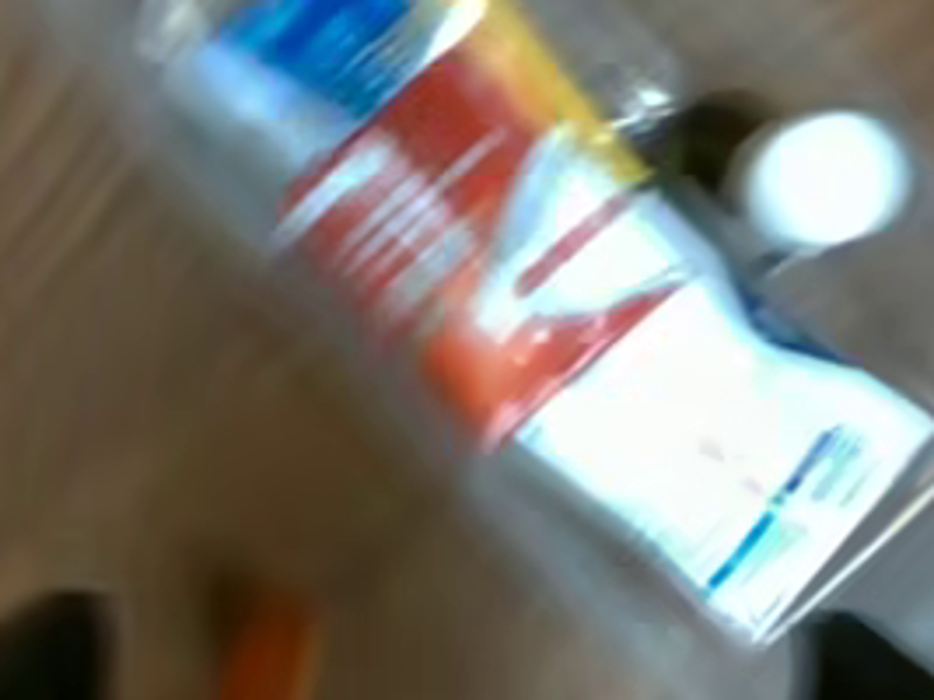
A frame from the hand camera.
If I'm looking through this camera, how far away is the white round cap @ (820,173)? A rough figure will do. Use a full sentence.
Measured from the camera, the white round cap @ (820,173) is 25 cm away.
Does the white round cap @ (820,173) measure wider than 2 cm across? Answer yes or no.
Yes.
